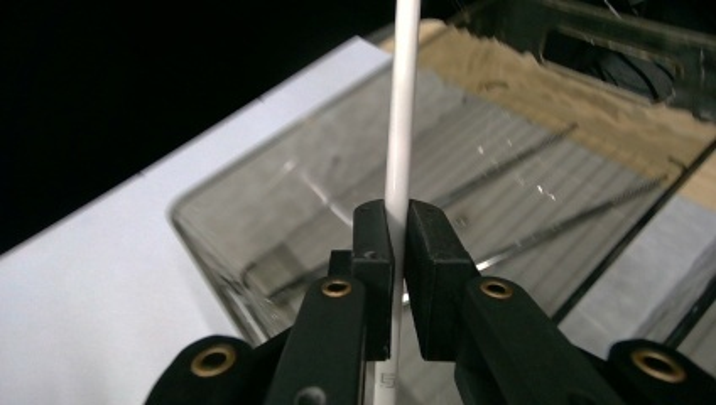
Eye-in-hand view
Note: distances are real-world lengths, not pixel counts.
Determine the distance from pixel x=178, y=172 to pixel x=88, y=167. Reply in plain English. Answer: Taking depth into account, pixel x=178, y=172 and pixel x=88, y=167 are 12.2 cm apart.
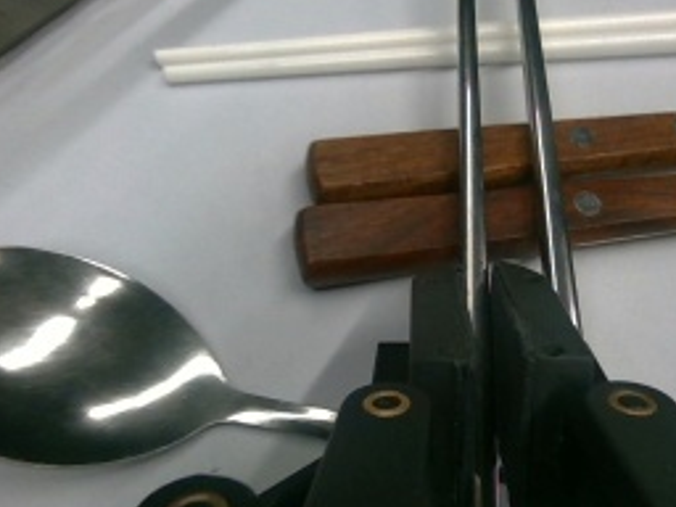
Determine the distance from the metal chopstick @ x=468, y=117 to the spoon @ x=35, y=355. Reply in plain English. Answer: Taking depth into account, the metal chopstick @ x=468, y=117 and the spoon @ x=35, y=355 are 9.5 cm apart.
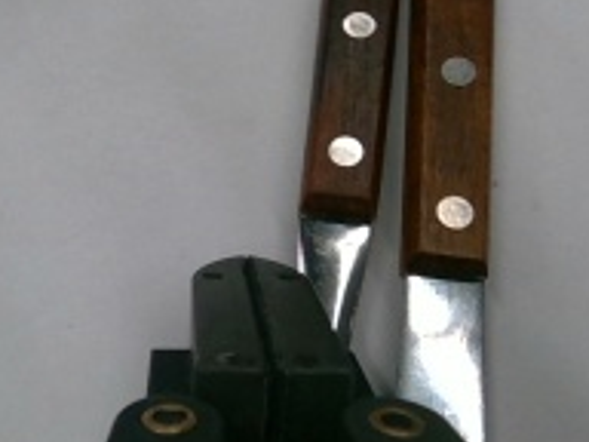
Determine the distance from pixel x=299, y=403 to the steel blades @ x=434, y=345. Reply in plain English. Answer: Taking depth into account, pixel x=299, y=403 and the steel blades @ x=434, y=345 are 4.4 cm apart.
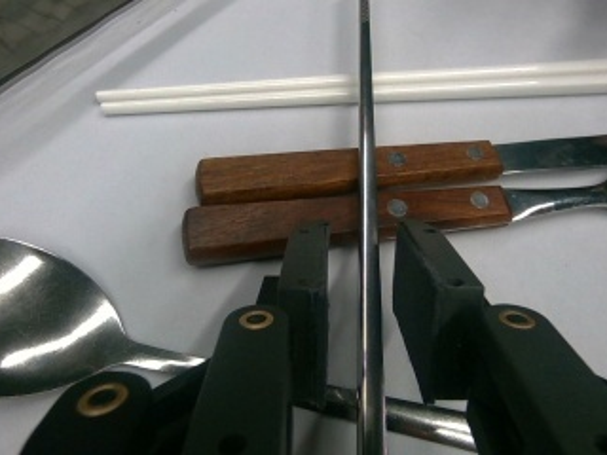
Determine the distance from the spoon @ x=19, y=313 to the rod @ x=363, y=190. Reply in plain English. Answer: Taking depth into account, the spoon @ x=19, y=313 and the rod @ x=363, y=190 are 9.3 cm apart.
